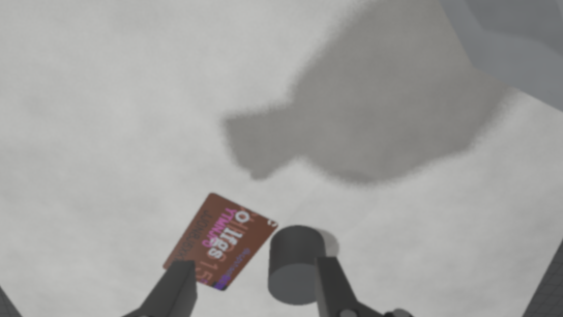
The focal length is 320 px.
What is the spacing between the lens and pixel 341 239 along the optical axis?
0.234 metres

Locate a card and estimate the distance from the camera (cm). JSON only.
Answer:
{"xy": [221, 240], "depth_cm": 23.5}

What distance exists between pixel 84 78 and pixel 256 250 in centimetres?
15.6

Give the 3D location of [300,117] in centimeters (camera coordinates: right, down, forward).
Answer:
(1.1, -2.4, 18.5)

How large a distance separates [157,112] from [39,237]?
0.141 m

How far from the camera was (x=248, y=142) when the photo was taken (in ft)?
0.636

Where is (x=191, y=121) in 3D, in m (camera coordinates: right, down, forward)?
(-0.052, -0.022, 0.187)

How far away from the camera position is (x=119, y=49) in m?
0.167

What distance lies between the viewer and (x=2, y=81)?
0.579ft

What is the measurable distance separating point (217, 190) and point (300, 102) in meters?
0.081

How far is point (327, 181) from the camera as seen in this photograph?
20.8 centimetres

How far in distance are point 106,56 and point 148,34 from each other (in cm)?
2.7

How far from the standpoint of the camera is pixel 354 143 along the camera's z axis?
0.193m

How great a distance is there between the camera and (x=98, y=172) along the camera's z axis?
0.676 feet

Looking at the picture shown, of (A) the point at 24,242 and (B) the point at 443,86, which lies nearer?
(B) the point at 443,86

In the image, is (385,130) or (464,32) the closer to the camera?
(464,32)

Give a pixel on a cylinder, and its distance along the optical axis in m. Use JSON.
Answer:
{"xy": [294, 264], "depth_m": 0.198}

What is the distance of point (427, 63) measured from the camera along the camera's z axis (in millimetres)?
168

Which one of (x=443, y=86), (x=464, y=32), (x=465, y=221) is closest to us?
(x=464, y=32)
